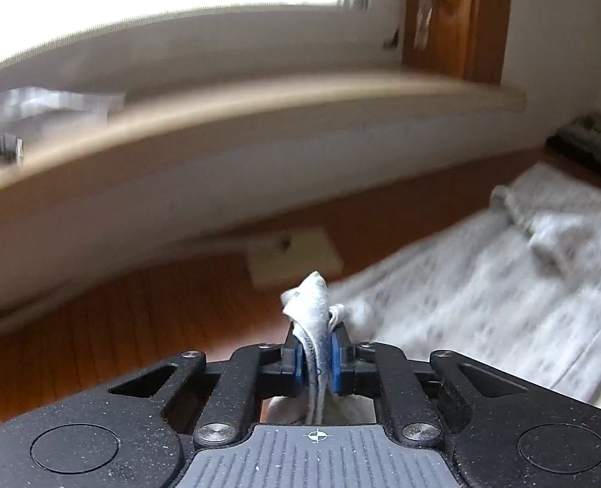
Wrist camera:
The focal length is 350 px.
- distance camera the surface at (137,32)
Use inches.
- 9.7 in
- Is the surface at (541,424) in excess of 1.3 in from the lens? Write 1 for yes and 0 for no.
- 1
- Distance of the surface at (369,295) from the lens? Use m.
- 0.227 m
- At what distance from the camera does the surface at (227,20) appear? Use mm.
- 284 mm
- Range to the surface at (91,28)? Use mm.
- 224 mm
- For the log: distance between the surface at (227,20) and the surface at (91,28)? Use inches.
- 5.3 in
